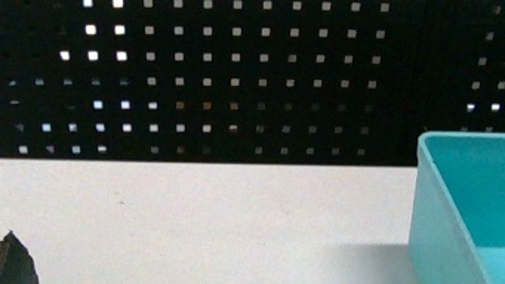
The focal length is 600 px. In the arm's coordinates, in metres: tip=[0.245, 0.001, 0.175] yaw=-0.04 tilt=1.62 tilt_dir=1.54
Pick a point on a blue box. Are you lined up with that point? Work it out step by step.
Blue box: pixel (459, 255)
Where the gripper would land if it went straight down: below the picture
Gap right in the picture ≈ 0.123 m
Gap up in the picture ≈ 0.193 m
Picture right, in the arm's axes = (cos(yaw), sin(yaw)) = (cos(-0.04), sin(-0.04)) = (0.999, -0.040)
Picture up, in the arm's axes = (-sin(yaw), cos(yaw)) = (0.040, 0.999)
Move = gap right × picture right + gap up × picture up = 0.123 × (0.999, -0.040) + 0.193 × (0.040, 0.999) = (0.131, 0.188) m
Target = tip + move = (0.245, 0.001) + (0.131, 0.188) = (0.376, 0.189) m
Length of the move = √(0.131² + 0.188²) = 0.229 m
Lined up (within 0.02 m)? 0.229 ≥ 0.02, so no
